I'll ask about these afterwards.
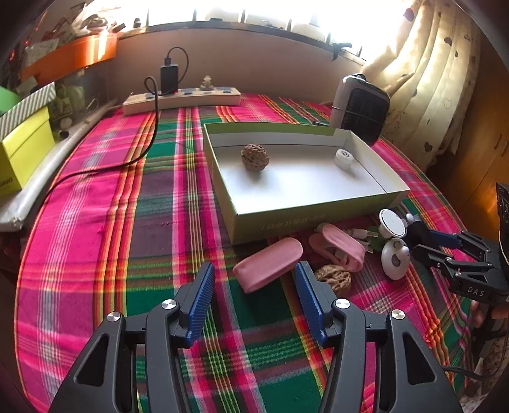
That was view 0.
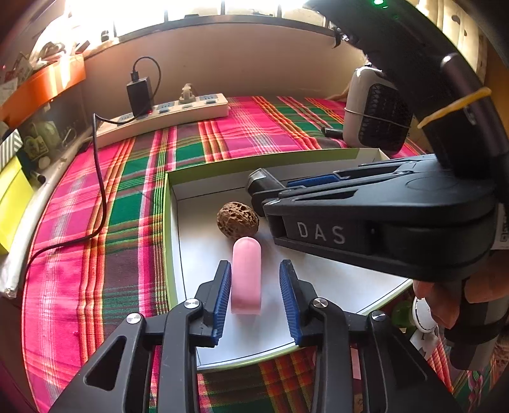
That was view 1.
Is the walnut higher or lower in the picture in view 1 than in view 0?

Lower

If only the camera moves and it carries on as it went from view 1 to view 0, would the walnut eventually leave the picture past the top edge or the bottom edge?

The top edge

